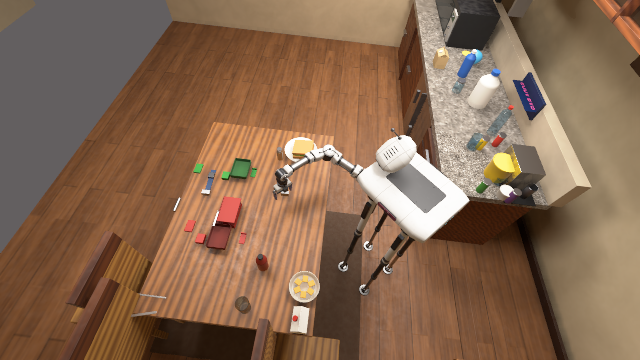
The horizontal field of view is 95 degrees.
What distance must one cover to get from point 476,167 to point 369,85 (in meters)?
2.411

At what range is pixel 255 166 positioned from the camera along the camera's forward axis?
2.258 meters

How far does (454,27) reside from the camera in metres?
3.170

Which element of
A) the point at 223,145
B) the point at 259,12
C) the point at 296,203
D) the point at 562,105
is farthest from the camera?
the point at 259,12

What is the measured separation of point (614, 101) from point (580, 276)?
142.4 centimetres

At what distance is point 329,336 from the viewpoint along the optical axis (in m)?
2.484

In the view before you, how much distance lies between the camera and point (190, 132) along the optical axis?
365.1cm

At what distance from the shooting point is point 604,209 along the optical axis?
7.536 feet

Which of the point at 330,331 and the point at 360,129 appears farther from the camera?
the point at 360,129

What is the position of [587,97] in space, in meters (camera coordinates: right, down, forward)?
(2.328, -0.718, 2.574)

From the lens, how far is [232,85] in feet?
13.715

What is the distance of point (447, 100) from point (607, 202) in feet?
4.835

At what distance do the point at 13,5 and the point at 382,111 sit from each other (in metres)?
6.029

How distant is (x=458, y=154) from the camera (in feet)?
8.074

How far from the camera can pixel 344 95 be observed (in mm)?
4203

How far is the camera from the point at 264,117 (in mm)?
3869

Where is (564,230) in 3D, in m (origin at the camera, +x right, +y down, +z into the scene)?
(2.186, 0.451, 2.645)

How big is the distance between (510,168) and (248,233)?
6.391ft

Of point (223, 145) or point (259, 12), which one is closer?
point (223, 145)

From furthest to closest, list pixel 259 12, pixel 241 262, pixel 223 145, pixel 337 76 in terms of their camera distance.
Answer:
1. pixel 259 12
2. pixel 337 76
3. pixel 223 145
4. pixel 241 262

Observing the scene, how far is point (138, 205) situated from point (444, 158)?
9.842ft

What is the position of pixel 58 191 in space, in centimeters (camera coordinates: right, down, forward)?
(-273.6, 12.0, 309.5)

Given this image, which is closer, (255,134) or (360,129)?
(255,134)
